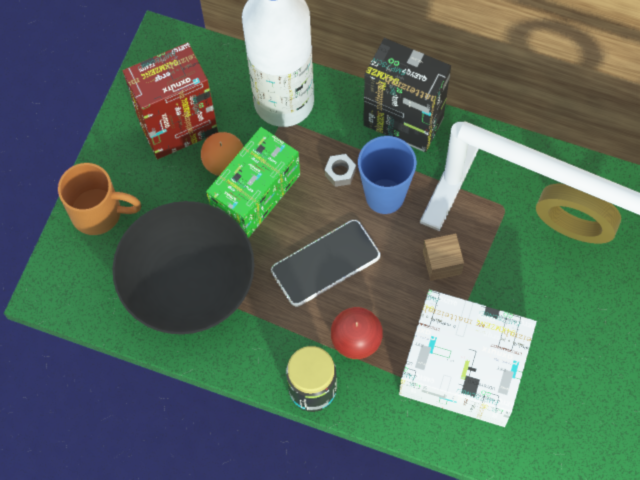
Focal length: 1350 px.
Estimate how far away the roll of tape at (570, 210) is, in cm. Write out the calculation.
Actual size ≈ 10.9 cm
Opposite edges: (539, 198), (616, 230)
Size in pixels = √((616 − 539)² + (230 − 198)²) = 83 px
Depth = focal length × actual size ÷ size in pixels = 1350 × 10.9 ÷ 83 = 177.3 cm
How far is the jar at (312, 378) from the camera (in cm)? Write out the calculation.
Actual size ≈ 6.1 cm
Opposite edges: (287, 380), (335, 377)
Size in pixels = √((335 − 287)² + (380 − 377)²) = 48 px
Depth = focal length × actual size ÷ size in pixels = 1350 × 6.1 ÷ 48 = 171.6 cm
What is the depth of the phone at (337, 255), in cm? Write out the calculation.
Actual size ≈ 14.3 cm
Opposite edges: (281, 288), (369, 237)
Size in pixels = √((369 − 281)² + (288 − 237)²) = 102 px
Depth = focal length × actual size ÷ size in pixels = 1350 × 14.3 ÷ 102 = 189.3 cm
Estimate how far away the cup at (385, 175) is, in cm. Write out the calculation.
Actual size ≈ 7.3 cm
Opposite edges: (360, 175), (413, 175)
Size in pixels = 413 − 360 = 53 px
Depth = focal length × actual size ÷ size in pixels = 1350 × 7.3 ÷ 53 = 185.9 cm
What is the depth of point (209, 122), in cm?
191.1
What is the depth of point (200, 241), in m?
1.878
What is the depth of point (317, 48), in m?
2.324
